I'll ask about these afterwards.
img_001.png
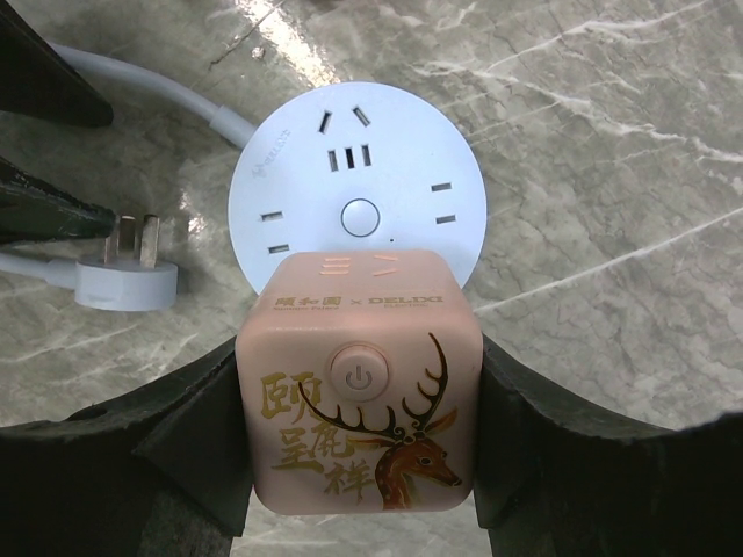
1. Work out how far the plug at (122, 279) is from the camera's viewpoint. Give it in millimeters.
Around 168 millimeters
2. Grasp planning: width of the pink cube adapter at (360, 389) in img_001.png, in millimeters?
Around 54 millimeters
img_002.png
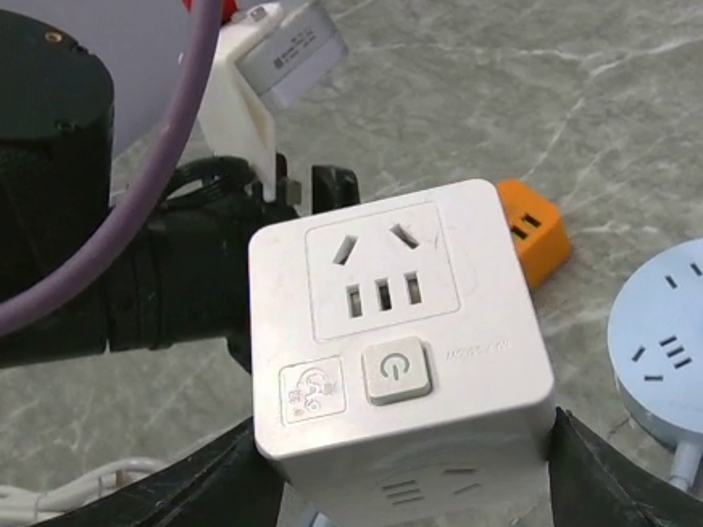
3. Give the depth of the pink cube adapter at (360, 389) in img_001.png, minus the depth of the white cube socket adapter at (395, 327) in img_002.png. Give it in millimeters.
-27 millimeters
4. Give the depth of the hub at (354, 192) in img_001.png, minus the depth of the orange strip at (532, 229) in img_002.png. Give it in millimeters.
-162 millimeters
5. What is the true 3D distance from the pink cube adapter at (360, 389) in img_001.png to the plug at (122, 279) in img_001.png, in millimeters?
Around 114 millimeters
